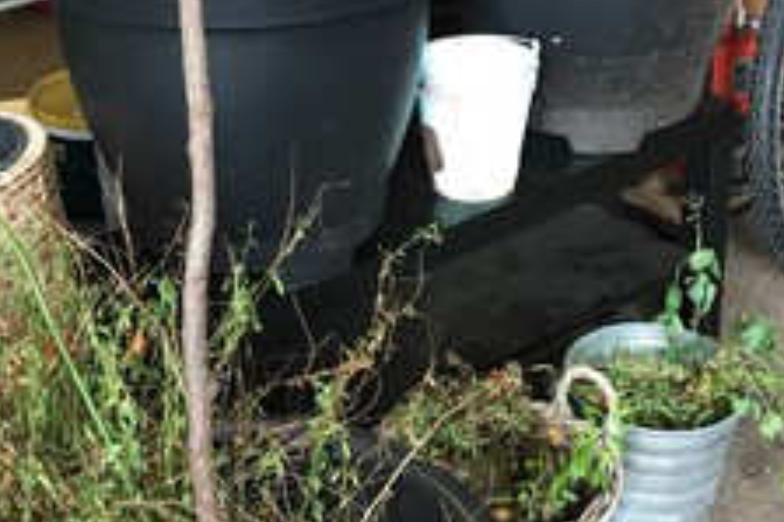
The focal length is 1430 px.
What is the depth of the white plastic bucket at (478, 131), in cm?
158.0
